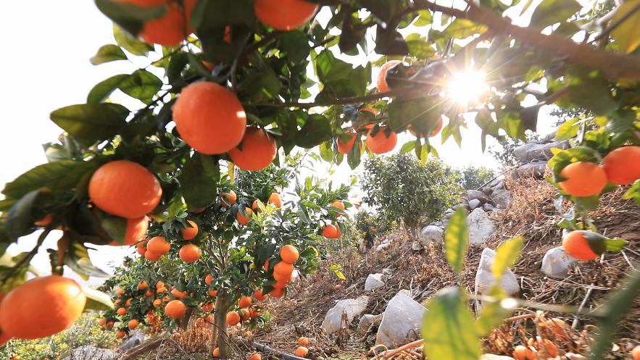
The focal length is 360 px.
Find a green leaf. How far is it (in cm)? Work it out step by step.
Pixel: (91, 121)
Endpoints: (53, 121), (125, 119)
Size in the image = sqrt((125 - 53)^2 + (121 - 119)^2) = 72 px
Physical size: about 8.0 cm
Depth = focal length * physical size / size in the image = 360 * 8.0 / 72 = 40.0 cm
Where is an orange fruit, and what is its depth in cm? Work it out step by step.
Pixel: (209, 118)
Endpoints: (182, 91), (237, 145)
Size in the image = sqrt((237 - 182)^2 + (145 - 91)^2) = 77 px
Physical size: about 8.1 cm
Depth = focal length * physical size / size in the image = 360 * 8.1 / 77 = 37.9 cm
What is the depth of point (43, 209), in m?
0.387
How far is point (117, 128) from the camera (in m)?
0.415
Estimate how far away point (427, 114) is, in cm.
47.5
